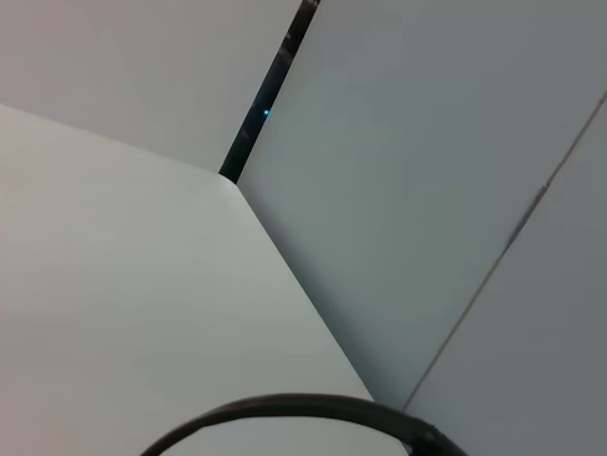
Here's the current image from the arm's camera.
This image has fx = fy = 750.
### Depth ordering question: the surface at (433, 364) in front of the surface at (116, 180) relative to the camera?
yes

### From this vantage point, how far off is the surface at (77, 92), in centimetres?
74.1

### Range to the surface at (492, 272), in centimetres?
51.6

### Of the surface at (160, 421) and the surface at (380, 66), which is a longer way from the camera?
surface at (380, 66)

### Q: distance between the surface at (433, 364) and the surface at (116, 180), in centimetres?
33.9

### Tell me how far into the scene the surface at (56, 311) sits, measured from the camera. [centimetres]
47.6

